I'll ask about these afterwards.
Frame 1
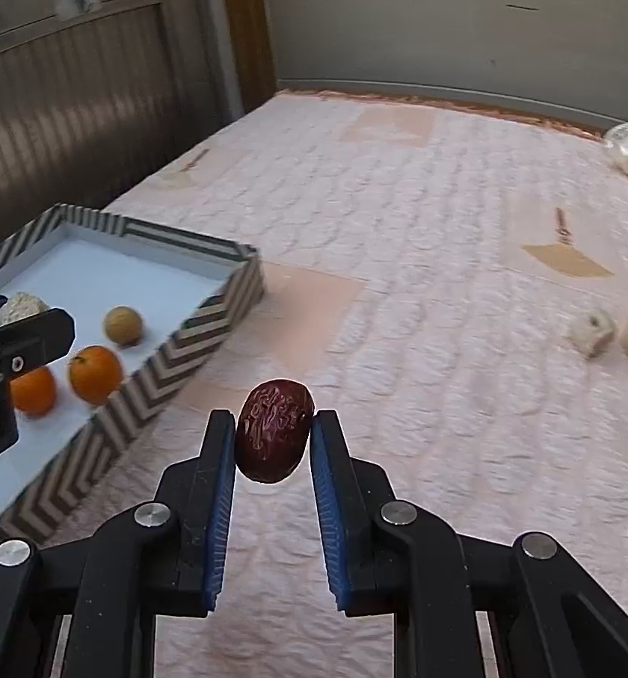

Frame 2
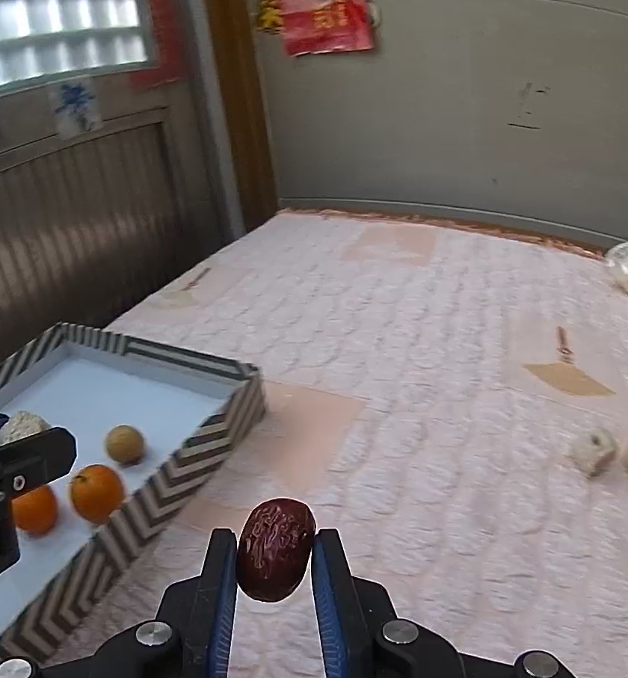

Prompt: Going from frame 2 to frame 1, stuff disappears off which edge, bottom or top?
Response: top

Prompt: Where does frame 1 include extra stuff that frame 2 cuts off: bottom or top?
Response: bottom

